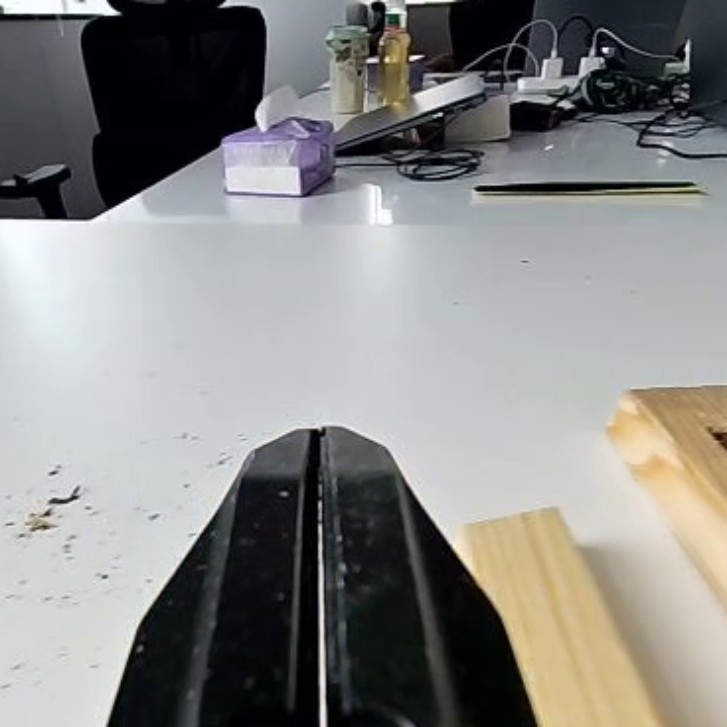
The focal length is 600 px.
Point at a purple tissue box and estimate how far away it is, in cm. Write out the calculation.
Location: (289, 159)
Edges: (224, 157), (332, 157)
Size in the image = 332 − 224 = 108 px
True size ≈ 12.6 cm
Distance = focal length × true size ÷ size in the image = 600 × 12.6 ÷ 108 = 70.0 cm
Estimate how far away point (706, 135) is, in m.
0.848
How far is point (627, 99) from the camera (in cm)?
104.7
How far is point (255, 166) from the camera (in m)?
0.668
